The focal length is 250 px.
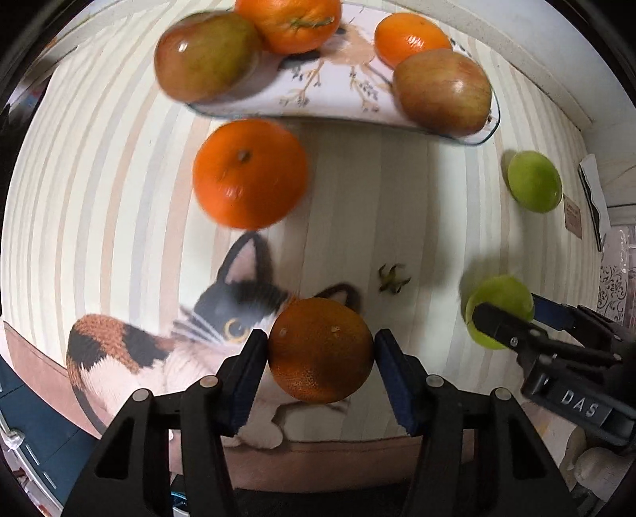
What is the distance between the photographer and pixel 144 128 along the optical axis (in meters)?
0.133

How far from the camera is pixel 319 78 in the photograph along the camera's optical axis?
141 mm

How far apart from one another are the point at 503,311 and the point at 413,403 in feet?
0.286

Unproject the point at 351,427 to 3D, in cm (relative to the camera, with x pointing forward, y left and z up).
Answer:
(16.0, -2.5, -12.2)

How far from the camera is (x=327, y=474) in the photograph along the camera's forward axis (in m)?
0.160

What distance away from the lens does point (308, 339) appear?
9.7 centimetres

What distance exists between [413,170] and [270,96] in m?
0.115

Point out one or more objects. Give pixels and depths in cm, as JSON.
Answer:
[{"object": "striped cloth", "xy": [119, 179], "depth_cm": 13.3}, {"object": "loose orange", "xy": [250, 172], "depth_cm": 10.1}, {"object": "small dry fruit stem", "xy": [392, 278], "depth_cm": 15.9}, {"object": "patterned plate", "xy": [329, 92], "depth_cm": 14.2}, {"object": "printed cat", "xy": [223, 318], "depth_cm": 14.7}]

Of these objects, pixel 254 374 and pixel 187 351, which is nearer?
pixel 254 374

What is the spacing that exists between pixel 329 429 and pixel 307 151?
202 millimetres

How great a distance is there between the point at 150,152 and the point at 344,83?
155mm

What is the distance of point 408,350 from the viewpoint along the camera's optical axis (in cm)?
16.3

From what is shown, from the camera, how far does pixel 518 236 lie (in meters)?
0.174

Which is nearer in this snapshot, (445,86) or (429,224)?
(445,86)

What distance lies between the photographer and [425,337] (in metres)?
0.164

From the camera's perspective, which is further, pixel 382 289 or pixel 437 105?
pixel 382 289

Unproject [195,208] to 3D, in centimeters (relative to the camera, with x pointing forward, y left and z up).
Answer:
(14.3, 8.1, 4.0)

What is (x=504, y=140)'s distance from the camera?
0.559 feet
